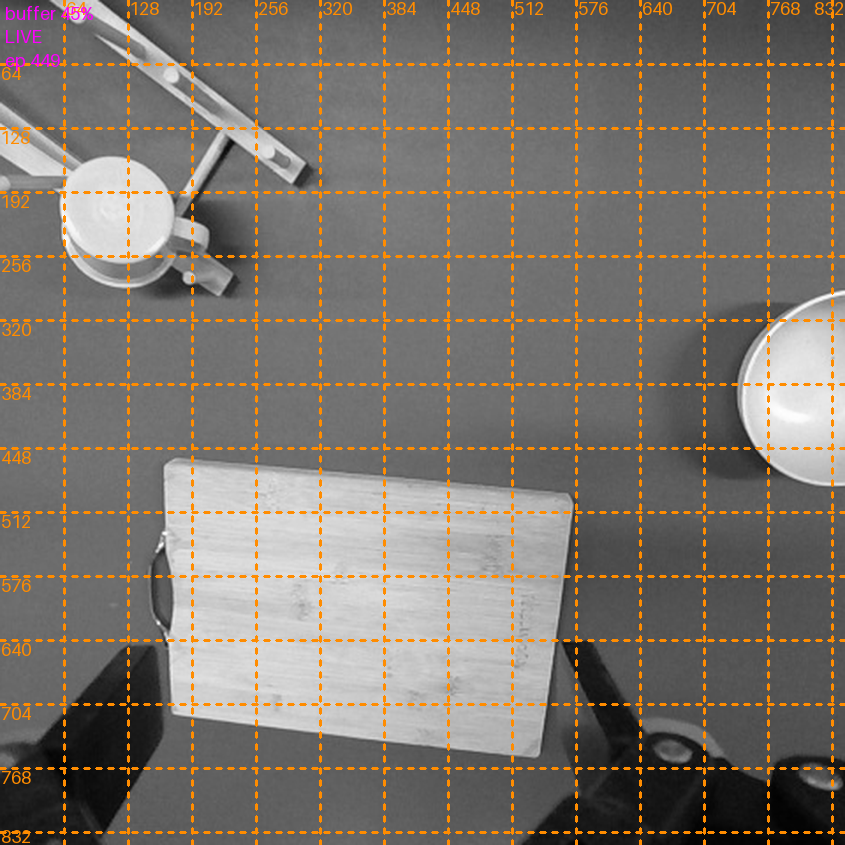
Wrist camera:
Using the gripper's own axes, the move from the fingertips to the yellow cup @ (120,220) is 16.7 centimetres left, 16.9 centimetres up and 27.4 centimetres forward.
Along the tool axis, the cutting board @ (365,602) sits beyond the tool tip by 39.4 centimetres.
